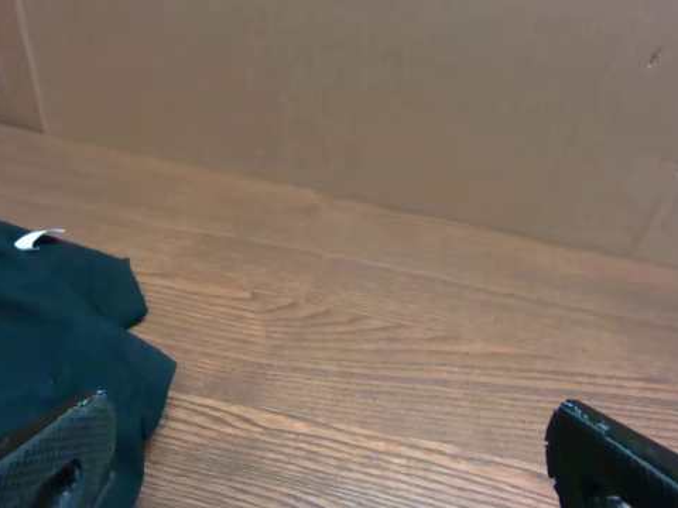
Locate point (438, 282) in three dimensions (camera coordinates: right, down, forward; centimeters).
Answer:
(10.3, 3.0, 47.6)

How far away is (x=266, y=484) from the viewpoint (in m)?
0.253

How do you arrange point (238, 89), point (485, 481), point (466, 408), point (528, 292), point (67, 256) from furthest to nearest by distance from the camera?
point (238, 89)
point (528, 292)
point (67, 256)
point (466, 408)
point (485, 481)

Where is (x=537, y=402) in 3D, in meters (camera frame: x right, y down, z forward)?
(0.152, 0.114, 0.350)

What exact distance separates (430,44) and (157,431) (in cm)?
46.2

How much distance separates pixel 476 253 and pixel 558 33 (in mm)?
253

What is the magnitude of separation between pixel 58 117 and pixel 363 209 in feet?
1.382

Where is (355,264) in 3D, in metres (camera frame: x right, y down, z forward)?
(0.017, 0.011, 0.475)

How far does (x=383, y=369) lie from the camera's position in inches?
13.78

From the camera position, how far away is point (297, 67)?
0.533m

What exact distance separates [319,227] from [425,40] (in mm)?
238

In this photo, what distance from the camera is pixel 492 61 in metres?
0.510

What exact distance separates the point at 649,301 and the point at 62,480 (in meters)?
0.604

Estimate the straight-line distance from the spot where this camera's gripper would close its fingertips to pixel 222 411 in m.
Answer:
0.217

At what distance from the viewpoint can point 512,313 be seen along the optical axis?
0.449 metres

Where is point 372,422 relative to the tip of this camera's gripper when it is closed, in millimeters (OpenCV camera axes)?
(24, 78, 209)

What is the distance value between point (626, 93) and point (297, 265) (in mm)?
418

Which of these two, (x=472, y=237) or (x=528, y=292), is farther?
(x=472, y=237)

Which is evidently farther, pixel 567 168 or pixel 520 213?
pixel 520 213

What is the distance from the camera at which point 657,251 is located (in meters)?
0.619

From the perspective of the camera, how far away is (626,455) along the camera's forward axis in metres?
0.072

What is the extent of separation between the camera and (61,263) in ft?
1.124

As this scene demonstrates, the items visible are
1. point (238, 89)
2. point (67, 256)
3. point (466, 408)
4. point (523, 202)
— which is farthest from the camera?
point (523, 202)

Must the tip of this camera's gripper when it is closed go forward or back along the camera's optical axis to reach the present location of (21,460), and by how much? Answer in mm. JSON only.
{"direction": "back", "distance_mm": 28}

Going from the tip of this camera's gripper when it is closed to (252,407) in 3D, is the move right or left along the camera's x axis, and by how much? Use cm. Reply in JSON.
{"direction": "left", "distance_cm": 5.4}

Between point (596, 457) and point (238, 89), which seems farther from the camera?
point (238, 89)

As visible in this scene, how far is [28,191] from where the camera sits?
47.7 centimetres
